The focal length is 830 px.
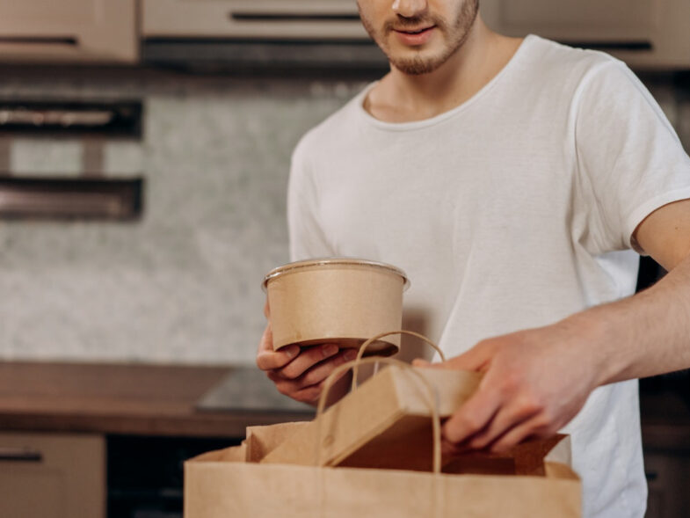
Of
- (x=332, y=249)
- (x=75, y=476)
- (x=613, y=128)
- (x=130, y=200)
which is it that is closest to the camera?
(x=613, y=128)

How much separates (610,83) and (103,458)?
45.7 inches

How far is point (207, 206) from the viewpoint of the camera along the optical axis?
83.9 inches

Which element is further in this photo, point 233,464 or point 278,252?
point 278,252

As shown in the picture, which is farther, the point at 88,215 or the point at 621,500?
the point at 88,215

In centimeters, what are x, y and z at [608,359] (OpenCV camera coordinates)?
(19, 7, 59)

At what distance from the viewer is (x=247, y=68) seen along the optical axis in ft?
6.63

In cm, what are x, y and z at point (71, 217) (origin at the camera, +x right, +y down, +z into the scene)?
(-70, -11, 216)

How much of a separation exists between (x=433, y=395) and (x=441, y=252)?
1.87ft

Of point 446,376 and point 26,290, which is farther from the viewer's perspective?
point 26,290

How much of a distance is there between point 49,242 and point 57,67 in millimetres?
445

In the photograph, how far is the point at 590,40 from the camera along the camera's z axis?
1.67 metres

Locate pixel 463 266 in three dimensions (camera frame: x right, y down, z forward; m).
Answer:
(0.15, 0.01, 1.08)

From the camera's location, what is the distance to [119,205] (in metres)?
2.06

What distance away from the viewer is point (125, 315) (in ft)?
7.07

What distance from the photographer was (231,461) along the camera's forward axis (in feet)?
2.17

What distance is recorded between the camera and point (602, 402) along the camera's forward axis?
3.49 feet

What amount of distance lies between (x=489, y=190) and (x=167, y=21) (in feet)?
3.29

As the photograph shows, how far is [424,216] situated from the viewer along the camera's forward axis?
111 cm

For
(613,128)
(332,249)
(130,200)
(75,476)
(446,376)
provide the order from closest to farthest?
(446,376) → (613,128) → (332,249) → (75,476) → (130,200)

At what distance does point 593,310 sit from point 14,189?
5.90 feet

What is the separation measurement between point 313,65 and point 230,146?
1.41 ft

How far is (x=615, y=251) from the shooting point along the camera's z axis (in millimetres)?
1045
